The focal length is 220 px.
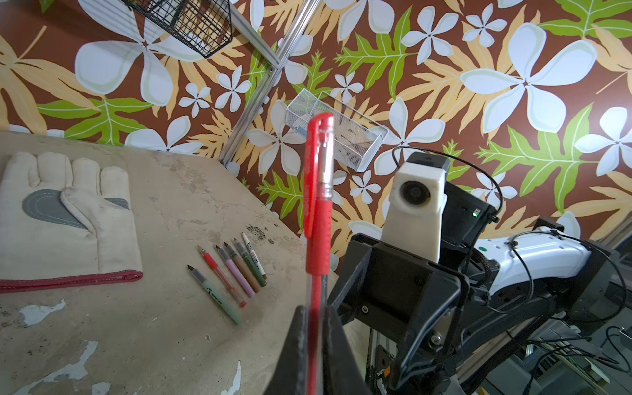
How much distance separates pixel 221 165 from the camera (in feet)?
2.558

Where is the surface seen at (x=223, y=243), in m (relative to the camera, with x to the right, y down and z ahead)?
(-0.192, 0.095, 0.468)

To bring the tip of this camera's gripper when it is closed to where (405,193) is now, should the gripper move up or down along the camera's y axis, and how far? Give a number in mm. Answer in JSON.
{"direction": "up", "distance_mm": 52}

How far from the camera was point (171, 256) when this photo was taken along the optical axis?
36.2cm

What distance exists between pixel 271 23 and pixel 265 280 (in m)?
0.688

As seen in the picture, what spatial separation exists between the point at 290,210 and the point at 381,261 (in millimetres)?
630

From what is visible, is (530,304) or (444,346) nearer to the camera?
(444,346)

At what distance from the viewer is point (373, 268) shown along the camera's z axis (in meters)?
0.194

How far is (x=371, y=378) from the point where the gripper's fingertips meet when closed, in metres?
0.456

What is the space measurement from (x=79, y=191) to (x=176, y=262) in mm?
165

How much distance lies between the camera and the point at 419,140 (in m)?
0.644

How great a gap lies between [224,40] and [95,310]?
0.543 m

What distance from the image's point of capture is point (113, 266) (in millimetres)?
282

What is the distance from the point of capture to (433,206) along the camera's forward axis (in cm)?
15.7

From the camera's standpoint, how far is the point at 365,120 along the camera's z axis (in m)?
0.694

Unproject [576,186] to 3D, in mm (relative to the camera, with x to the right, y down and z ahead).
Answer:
(637, -19, 537)

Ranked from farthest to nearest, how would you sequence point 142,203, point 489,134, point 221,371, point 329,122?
point 489,134, point 142,203, point 221,371, point 329,122

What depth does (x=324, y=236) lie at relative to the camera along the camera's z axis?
9.2 centimetres

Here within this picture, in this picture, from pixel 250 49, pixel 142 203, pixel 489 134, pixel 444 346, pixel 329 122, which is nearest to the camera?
pixel 329 122

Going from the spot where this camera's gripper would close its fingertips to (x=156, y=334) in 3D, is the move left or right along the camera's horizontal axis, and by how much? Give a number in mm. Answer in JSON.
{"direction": "left", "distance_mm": 188}

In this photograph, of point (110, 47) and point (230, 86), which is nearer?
point (110, 47)

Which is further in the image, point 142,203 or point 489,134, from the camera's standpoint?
point 489,134

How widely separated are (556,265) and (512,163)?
0.359 meters

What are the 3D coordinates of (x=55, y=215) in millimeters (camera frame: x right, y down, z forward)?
(-337, 25, 288)

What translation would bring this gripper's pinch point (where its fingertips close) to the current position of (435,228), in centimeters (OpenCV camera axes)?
(9.5, -2.7, 7.8)

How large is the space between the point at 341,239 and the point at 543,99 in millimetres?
627

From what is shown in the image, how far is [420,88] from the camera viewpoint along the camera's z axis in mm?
637
